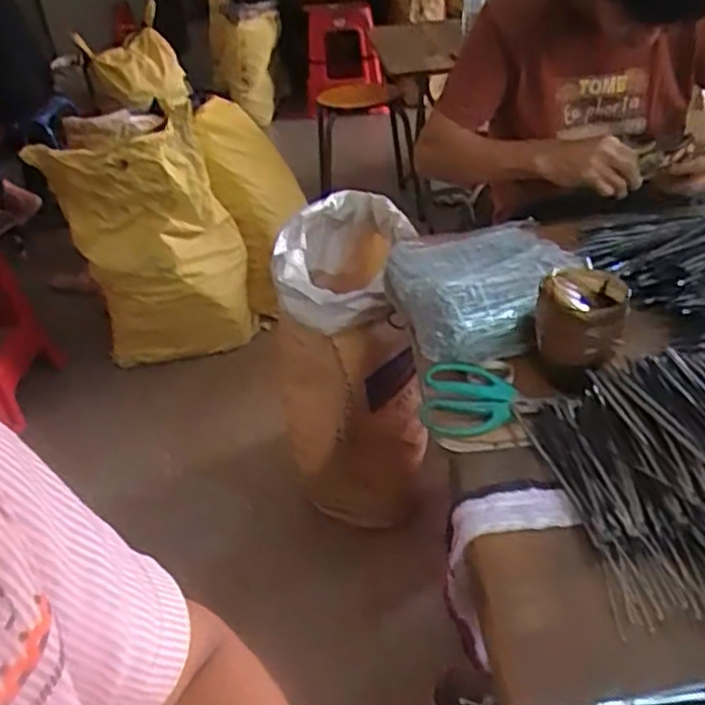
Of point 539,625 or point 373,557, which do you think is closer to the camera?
point 539,625

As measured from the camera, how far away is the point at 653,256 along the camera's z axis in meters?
0.918

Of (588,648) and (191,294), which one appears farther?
(191,294)

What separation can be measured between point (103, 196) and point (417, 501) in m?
0.974

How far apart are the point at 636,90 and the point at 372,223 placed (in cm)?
53.0

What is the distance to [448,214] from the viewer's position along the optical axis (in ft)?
7.888

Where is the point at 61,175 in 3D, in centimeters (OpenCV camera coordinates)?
(-64.6, -39.2, 161.8)

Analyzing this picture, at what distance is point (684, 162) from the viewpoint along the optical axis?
1.019 meters

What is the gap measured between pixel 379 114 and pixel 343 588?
1.958 metres

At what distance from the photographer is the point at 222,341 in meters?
1.892

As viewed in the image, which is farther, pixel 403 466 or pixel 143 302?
pixel 143 302

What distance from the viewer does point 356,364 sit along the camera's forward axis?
1.238 m

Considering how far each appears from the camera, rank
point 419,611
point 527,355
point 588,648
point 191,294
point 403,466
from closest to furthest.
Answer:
point 588,648 → point 527,355 → point 419,611 → point 403,466 → point 191,294

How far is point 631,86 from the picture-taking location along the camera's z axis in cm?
111.8

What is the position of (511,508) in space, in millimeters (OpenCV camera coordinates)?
(136, 134, 626)

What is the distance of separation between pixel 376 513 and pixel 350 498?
0.194 ft

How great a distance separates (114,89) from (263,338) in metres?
1.088

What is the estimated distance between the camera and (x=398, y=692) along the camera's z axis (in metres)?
1.215

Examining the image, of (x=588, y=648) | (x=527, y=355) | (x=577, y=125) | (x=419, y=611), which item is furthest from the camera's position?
(x=419, y=611)

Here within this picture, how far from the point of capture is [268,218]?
73.52 inches

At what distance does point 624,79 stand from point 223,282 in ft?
3.462

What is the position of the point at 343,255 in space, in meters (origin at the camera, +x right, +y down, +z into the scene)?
(-0.017, -0.196, 1.479)

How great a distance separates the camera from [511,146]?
1.070m
